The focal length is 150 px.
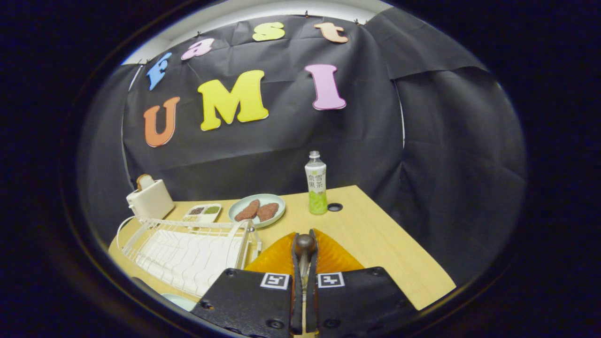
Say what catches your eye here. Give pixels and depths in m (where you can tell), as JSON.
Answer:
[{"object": "orange ribbed plate", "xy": [331, 257], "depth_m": 0.091}, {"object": "green tea bottle", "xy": [315, 184], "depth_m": 0.420}, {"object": "dark spoon", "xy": [305, 244]}, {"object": "white wire dish rack", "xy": [188, 251]}, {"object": "small divided seasoning tray", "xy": [203, 211], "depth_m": 0.478}, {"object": "cream toaster", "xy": [150, 196]}]

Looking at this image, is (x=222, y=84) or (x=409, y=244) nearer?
(x=409, y=244)

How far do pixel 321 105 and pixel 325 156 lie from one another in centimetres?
27.9

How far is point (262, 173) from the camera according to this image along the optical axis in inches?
27.55

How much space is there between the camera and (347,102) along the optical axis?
25.67 inches

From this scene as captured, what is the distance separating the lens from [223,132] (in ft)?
2.035

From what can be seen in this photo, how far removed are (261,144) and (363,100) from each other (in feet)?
1.884

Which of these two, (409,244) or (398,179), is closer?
(409,244)

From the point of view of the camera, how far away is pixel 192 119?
563 mm

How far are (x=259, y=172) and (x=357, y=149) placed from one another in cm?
49.7

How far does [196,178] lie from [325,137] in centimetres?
70.5

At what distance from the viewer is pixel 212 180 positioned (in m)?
0.666

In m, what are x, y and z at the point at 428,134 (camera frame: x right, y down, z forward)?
(0.587, -0.208, 0.509)

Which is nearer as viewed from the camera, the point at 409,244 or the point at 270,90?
the point at 409,244

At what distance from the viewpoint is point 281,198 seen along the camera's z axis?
20.97 inches

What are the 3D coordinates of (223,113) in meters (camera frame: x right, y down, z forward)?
(-0.389, -0.327, 0.596)

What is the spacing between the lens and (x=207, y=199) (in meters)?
0.684

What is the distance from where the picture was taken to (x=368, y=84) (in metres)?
0.623
